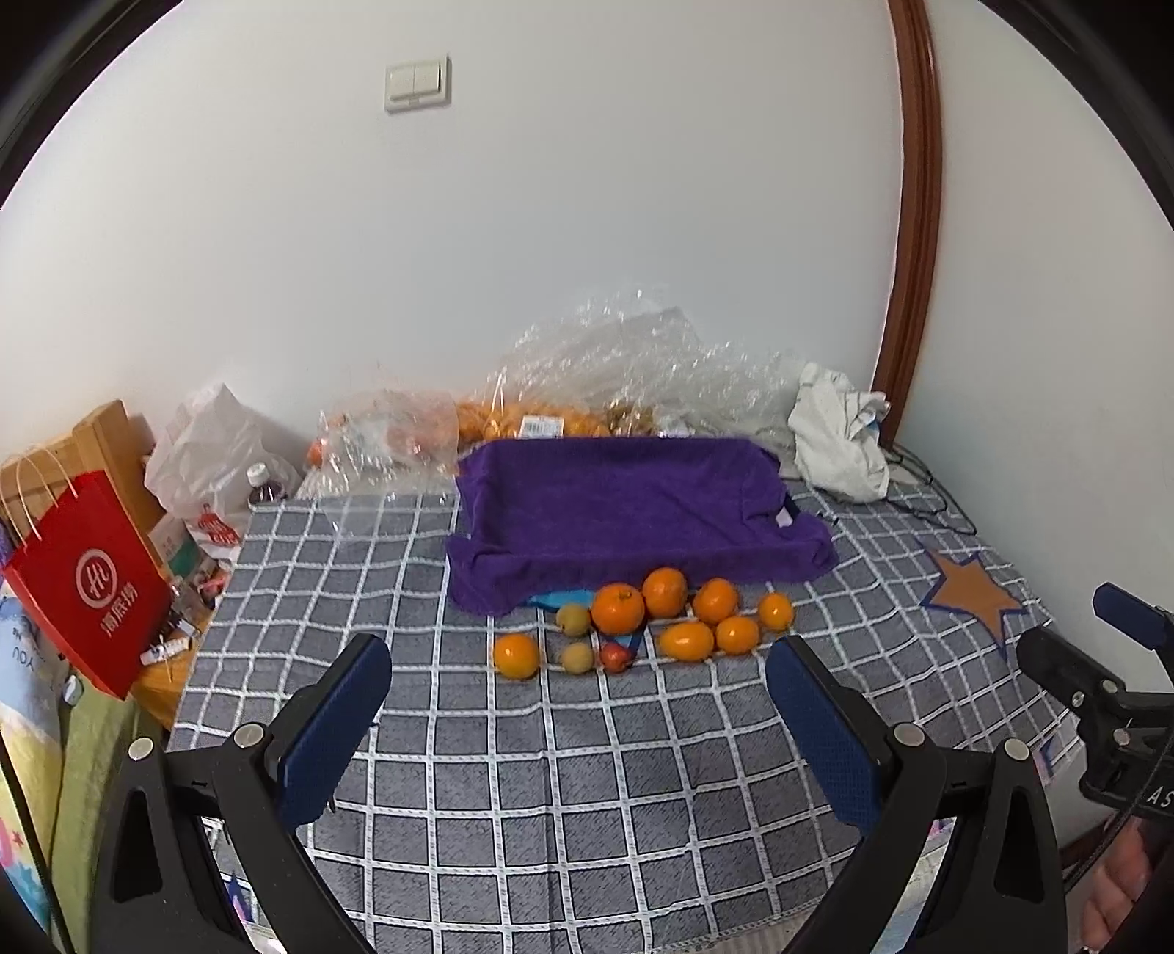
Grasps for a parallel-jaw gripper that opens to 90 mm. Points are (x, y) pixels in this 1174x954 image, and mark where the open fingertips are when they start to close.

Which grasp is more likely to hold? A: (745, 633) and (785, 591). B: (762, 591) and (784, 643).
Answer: B

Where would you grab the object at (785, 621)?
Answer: [[745, 600], [801, 629]]

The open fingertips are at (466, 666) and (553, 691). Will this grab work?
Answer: No

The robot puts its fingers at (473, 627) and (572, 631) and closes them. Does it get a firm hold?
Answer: No

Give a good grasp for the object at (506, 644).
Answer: [[499, 689], [533, 634]]

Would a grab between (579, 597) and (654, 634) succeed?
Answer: Yes

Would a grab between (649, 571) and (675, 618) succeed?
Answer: No

